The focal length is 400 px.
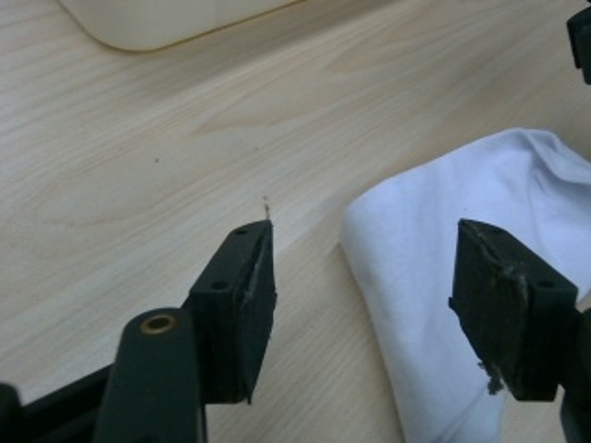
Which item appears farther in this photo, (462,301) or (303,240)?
(303,240)

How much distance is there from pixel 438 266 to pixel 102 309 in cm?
12.1

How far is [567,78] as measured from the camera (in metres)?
0.268

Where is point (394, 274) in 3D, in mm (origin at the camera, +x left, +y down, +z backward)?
(-37, 19, -145)

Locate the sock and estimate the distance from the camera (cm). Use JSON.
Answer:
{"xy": [505, 194], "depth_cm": 17.3}

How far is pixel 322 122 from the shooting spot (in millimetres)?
206

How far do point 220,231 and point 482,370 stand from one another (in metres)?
0.112

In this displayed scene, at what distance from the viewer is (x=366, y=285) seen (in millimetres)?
153

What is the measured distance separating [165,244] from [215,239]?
0.019 meters

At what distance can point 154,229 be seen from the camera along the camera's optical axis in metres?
0.163

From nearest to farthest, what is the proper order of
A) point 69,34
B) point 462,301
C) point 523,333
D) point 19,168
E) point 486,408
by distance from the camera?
point 523,333, point 462,301, point 486,408, point 19,168, point 69,34

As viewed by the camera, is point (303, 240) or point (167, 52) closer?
point (303, 240)

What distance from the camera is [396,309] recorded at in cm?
14.1

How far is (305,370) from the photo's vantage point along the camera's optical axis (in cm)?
14.5

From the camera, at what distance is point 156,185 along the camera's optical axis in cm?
17.3

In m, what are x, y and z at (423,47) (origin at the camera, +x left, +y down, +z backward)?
(-0.084, -0.114, -0.254)

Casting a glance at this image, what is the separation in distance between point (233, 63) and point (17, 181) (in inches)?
4.46

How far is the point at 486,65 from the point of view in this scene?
0.257m
